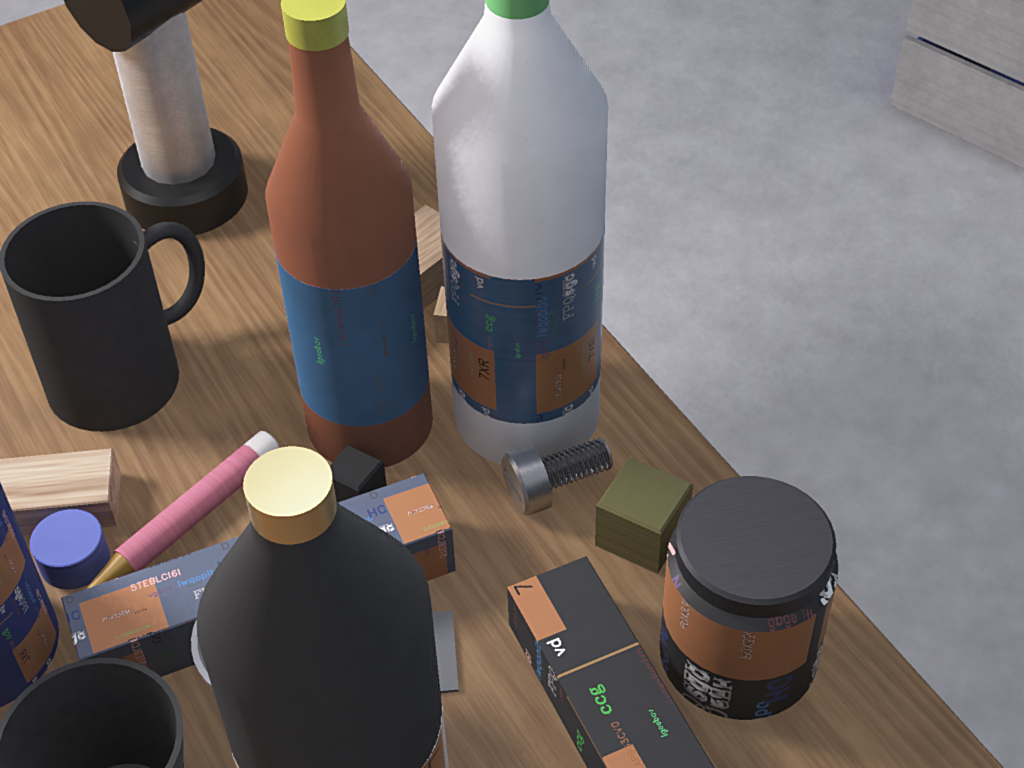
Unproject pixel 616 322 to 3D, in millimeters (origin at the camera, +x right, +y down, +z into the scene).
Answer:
(138, -81, 2109)

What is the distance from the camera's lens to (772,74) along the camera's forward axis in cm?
245.0

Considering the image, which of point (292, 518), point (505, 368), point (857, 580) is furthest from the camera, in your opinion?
point (857, 580)

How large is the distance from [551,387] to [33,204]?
0.431m

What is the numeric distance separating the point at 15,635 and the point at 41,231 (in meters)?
0.252

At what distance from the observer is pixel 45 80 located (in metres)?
1.198

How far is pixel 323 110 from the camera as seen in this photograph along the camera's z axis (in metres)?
0.772

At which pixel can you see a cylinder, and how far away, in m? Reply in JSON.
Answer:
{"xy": [69, 549], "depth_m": 0.881}

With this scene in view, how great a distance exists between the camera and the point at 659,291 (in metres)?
2.145

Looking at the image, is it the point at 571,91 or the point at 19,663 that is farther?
the point at 19,663

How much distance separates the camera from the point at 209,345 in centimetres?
101.3

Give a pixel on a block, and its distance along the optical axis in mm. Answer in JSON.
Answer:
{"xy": [641, 514], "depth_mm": 868}

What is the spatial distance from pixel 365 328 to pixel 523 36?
190mm

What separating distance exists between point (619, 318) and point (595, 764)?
4.440ft

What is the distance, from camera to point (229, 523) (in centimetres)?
92.0

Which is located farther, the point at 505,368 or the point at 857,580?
the point at 857,580

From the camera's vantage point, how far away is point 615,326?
2.104m

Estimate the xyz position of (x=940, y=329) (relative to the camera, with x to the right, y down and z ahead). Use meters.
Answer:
(0.558, -0.071, 2.088)

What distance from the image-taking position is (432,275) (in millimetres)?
1019
